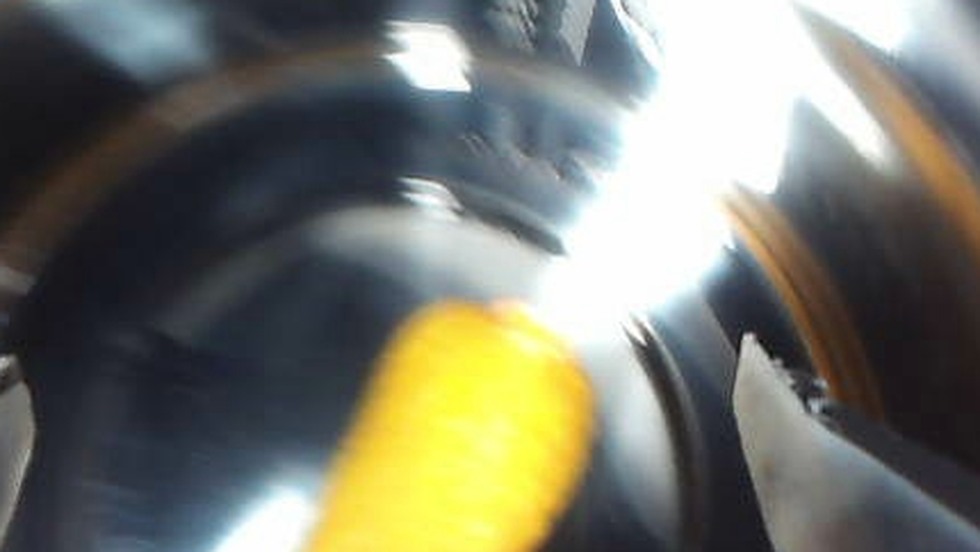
1. What is the Euclidean distance from the gripper fingertips to the yellow corn? No need to be exact.
0.05 metres
